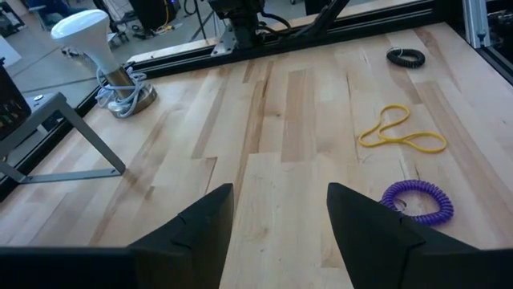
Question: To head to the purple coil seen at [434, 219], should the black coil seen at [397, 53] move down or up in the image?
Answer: down

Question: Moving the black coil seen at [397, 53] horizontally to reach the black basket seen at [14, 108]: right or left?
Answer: left

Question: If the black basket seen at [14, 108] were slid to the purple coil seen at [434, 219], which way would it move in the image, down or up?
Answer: down

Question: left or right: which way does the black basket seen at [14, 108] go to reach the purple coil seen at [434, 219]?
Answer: right

